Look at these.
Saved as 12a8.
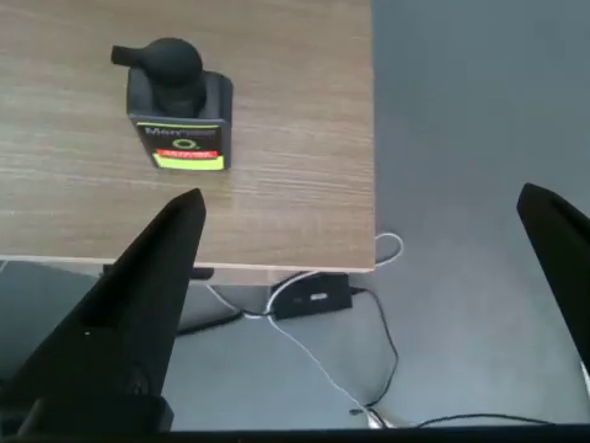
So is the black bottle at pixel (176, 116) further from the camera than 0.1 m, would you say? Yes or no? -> Yes.
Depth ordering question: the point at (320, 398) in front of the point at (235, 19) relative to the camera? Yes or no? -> No.
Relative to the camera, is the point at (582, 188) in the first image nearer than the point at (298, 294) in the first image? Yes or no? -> No.
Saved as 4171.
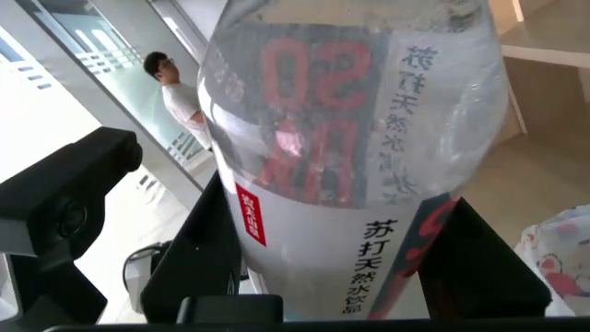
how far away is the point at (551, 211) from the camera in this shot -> 0.592 m.
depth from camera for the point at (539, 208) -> 0.612 m.
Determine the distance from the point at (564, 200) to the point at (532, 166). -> 0.129 m.
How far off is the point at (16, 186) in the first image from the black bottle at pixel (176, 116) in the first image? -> 0.169 m.
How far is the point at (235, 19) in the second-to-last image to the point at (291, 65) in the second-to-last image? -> 0.069 m.
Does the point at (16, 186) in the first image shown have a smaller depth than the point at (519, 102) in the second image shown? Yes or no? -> Yes.
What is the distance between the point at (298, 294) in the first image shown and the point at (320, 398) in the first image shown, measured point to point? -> 0.268 m.
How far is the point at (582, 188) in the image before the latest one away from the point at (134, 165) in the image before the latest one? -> 1.541 m.
